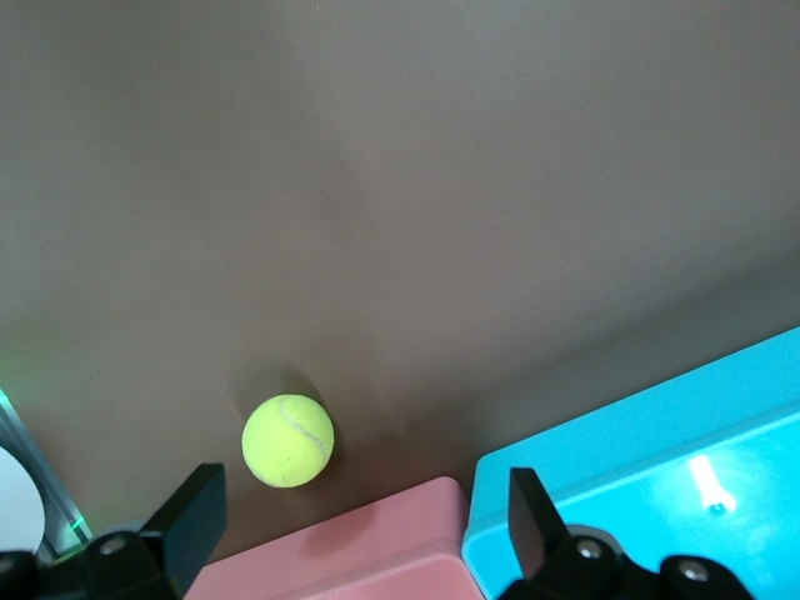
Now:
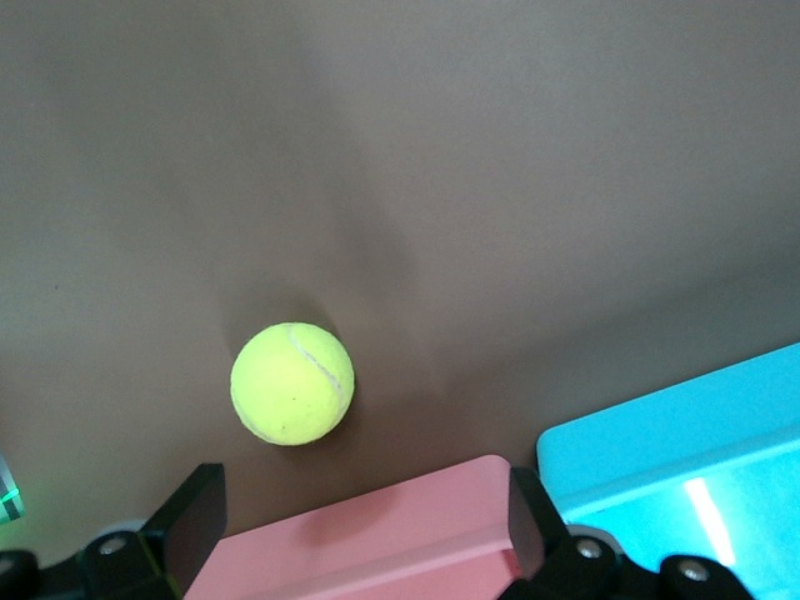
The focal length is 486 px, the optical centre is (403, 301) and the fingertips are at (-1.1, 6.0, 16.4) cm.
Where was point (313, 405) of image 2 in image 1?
[303, 461]
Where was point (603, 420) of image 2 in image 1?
[533, 444]
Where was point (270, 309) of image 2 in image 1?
[266, 382]
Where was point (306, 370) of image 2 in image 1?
[296, 437]
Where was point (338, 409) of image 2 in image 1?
[322, 459]
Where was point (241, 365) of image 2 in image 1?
[248, 435]
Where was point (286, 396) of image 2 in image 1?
[283, 457]
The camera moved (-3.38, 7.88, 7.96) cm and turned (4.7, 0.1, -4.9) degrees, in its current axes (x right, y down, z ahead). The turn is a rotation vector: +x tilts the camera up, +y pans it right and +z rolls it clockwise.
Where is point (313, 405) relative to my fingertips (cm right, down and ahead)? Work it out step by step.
In image 1: (303, 461)
Lens distortion: small
Without the rotation = (303, 461) rotated by (-4.7, -0.1, 4.9) degrees = (284, 497)
Shift in y = 497 - 405 = 92 px
Pixels from centre = 497 - 301 = 196 px
Depth = (focal length × move down - pixels from centre × move ahead) / shift = (486 × 7.88 - 196 × 7.96) / 92 = (3829.68 - 1560.16) / 92 = 2269.52 / 92 = 24.7 cm
Right of the camera = (x - centre x) × depth / focal length = (313 - 403) × 24.7 / 486 = -4.6 cm
Down from the camera = (y - centre y) × depth / focal length = (405 - 301) × 24.7 / 486 = 5.3 cm
From the fingertips = (right, down, depth) - fingertips = (-4.6, 5.3, 24.7) - (-1.1, 6.0, 16.4) = (-3.5, -0.7, 8.3) cm
Between the fingers? no
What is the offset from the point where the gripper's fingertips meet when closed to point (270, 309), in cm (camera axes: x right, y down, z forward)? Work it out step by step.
In image 1: (266, 382)
Lens distortion: small
Without the rotation = (266, 382) rotated by (-4.7, -0.1, 4.9) degrees = (255, 411)
Shift in y = 411 - 309 = 102 px
Pixels from centre = 411 - 301 = 110 px
Depth = (focal length × move down - pixels from centre × move ahead) / shift = (486 × 7.88 - 110 × 7.96) / 102 = (3829.68 - 875.6) / 102 = 2954.08 / 102 = 29.0 cm
Right of the camera = (x - centre x) × depth / focal length = (270 - 403) × 29.0 / 486 = -7.9 cm
Down from the camera = (y - centre y) × depth / focal length = (309 - 301) × 29.0 / 486 = 0.5 cm
From the fingertips = (right, down, depth) - fingertips = (-7.9, 0.5, 29.0) - (-1.1, 6.0, 16.4) = (-6.8, -5.5, 12.6) cm
Between the fingers? no
